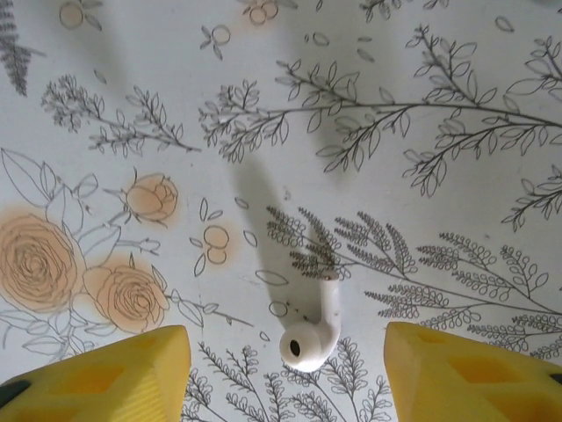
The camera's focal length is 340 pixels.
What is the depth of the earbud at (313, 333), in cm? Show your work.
Physical span ≈ 2.8 cm
Opposite edges: (292, 367), (339, 295)
Span in the image = √((339 - 292)² + (367 - 295)²) = 86 px
Distance = focal length · physical span / span in the image = 340 · 2.8 / 86 = 11.1 cm
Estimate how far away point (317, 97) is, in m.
0.104
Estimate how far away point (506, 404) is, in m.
0.058
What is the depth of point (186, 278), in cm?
12.1
